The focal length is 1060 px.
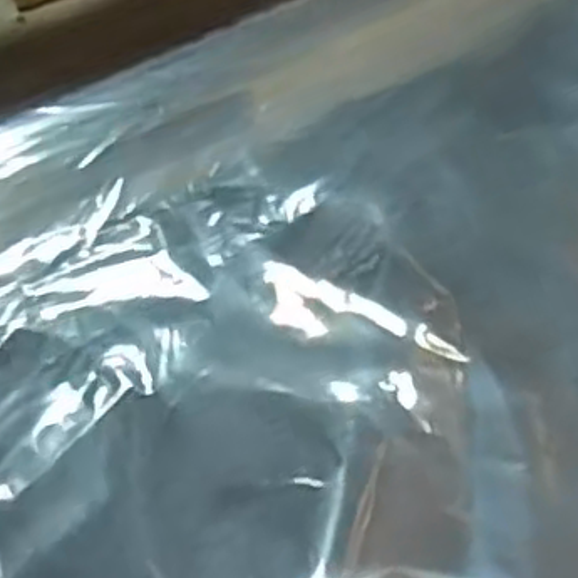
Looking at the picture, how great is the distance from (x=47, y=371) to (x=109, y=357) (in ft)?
0.06

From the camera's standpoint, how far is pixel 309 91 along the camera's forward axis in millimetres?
366

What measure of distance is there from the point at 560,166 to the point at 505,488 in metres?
0.11

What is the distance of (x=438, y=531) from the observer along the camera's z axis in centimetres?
28.9

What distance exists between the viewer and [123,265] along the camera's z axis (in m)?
0.34

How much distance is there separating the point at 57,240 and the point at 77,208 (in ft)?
0.04

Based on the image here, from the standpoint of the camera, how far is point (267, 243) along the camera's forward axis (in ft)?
1.13

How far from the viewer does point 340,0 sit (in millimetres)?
378

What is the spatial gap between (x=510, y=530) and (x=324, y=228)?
112 mm

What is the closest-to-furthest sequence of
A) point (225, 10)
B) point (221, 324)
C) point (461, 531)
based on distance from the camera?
1. point (461, 531)
2. point (221, 324)
3. point (225, 10)

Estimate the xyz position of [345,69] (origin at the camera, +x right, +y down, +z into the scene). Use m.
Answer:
(0.019, -0.076, 0.369)

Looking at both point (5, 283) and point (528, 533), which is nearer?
point (528, 533)

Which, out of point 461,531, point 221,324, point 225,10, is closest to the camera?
point 461,531

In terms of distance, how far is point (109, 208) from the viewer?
0.35m

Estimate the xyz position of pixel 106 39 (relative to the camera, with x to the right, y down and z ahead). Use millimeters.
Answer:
(-66, -90, 380)

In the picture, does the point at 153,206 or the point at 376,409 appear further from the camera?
the point at 153,206

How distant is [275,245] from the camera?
345 millimetres

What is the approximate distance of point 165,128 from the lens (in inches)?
14.07

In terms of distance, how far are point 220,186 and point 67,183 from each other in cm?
5.1

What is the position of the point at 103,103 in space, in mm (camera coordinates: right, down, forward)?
(-63, -63, 355)

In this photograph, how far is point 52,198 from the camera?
0.34 m
